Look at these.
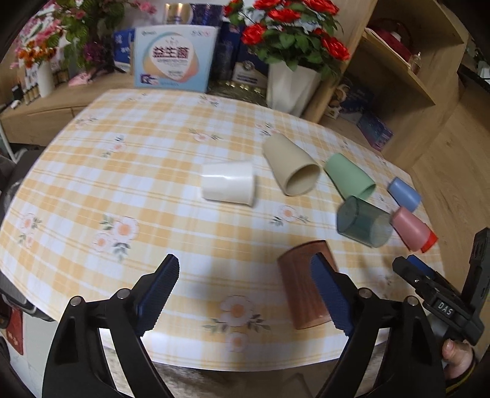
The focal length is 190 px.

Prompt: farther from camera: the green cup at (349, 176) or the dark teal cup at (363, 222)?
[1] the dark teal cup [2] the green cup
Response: [2] the green cup

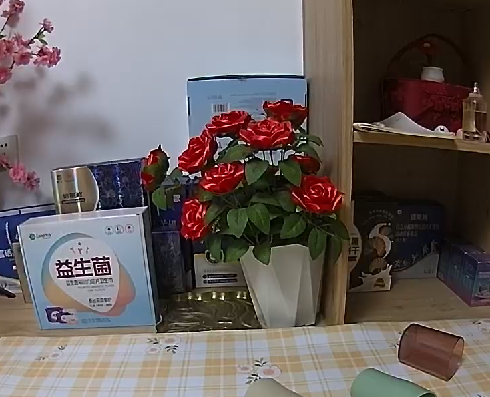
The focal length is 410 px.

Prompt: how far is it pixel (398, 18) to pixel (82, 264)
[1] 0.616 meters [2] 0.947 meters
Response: [2] 0.947 meters

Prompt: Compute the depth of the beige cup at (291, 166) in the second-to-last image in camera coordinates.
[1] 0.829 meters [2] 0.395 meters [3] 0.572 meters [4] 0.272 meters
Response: [4] 0.272 meters

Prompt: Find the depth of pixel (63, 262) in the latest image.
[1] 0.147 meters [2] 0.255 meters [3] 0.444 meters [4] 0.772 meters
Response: [4] 0.772 meters

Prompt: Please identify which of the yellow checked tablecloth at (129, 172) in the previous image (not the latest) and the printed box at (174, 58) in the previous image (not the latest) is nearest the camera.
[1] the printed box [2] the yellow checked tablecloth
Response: [2] the yellow checked tablecloth

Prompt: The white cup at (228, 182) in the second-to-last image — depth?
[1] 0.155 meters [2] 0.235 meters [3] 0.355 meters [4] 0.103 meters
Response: [2] 0.235 meters

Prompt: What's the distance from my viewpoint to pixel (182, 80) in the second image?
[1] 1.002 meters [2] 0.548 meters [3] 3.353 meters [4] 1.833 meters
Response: [1] 1.002 meters

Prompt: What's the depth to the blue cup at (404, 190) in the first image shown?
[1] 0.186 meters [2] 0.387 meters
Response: [2] 0.387 meters

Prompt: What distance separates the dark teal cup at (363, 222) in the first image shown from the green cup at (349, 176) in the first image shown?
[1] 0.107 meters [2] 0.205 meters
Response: [1] 0.107 meters

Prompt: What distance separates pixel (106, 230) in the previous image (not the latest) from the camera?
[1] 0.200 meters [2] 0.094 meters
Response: [1] 0.200 meters

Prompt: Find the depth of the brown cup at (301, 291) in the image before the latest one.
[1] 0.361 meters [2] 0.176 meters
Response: [2] 0.176 meters

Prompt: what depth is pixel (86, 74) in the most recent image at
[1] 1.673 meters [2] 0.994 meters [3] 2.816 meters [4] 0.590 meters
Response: [2] 0.994 meters

